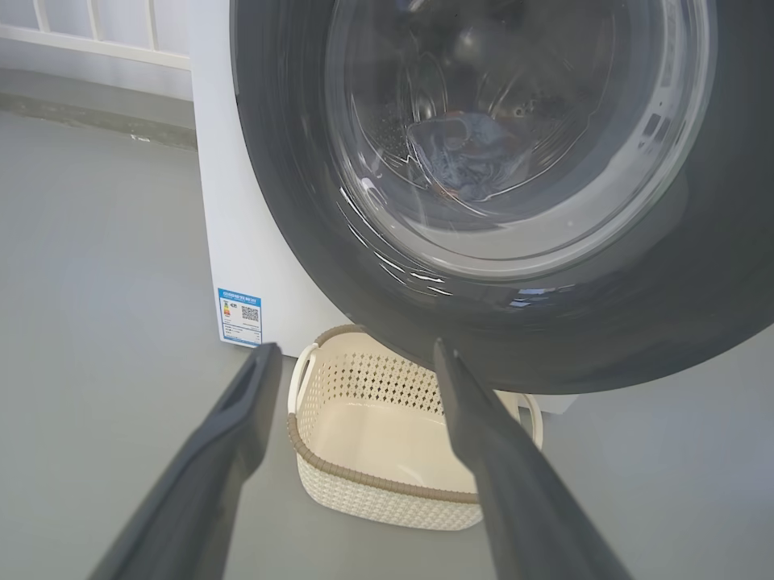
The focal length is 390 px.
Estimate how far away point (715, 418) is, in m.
0.69
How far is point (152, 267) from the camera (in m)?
0.76
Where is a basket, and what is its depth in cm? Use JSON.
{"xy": [385, 424], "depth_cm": 58.6}
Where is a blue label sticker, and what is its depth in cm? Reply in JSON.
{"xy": [238, 304], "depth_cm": 57.8}
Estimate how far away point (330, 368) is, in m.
0.56
